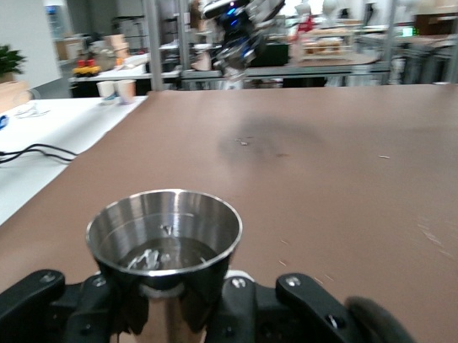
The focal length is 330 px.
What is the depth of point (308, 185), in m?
0.579
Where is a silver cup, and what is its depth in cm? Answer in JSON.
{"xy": [164, 243], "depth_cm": 13.9}
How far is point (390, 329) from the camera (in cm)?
7.6
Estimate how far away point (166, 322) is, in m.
0.097
